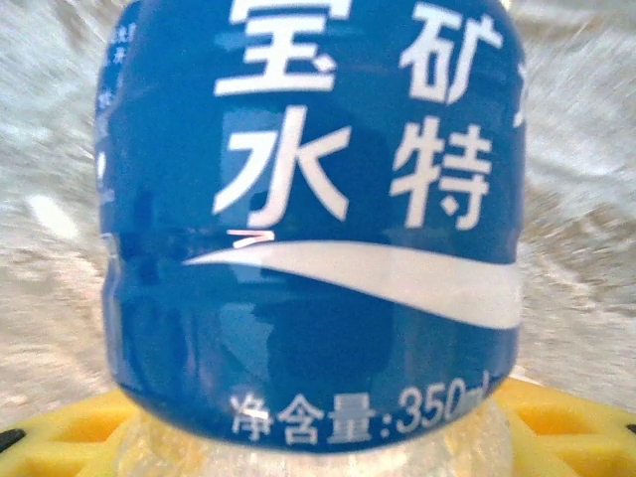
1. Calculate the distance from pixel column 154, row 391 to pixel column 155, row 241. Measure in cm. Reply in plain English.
Measured in 3D, the distance from pixel column 154, row 391 to pixel column 155, row 241 is 2.4 cm.
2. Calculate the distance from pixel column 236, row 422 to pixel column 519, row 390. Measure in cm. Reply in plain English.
Measured in 3D, the distance from pixel column 236, row 422 to pixel column 519, row 390 is 6.0 cm.
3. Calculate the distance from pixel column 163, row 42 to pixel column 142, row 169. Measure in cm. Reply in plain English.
Measured in 3D, the distance from pixel column 163, row 42 to pixel column 142, row 169 is 2.0 cm.
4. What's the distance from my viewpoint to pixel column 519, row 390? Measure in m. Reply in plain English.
Pixel column 519, row 390 appears at a camera distance of 0.082 m.
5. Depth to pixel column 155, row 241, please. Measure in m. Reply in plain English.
The camera sees pixel column 155, row 241 at a depth of 0.060 m.
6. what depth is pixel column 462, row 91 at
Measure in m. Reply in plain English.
Measured from the camera, pixel column 462, row 91 is 0.062 m away.
